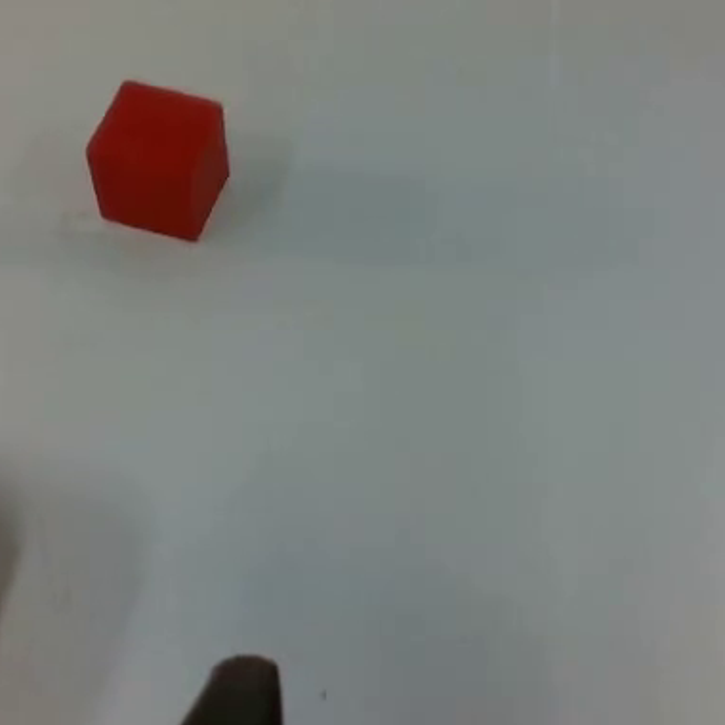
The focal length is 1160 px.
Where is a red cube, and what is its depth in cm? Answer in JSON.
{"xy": [157, 151], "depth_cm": 52.9}
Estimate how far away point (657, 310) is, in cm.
54.4
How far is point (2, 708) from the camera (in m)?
0.441
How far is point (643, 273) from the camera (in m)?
0.555
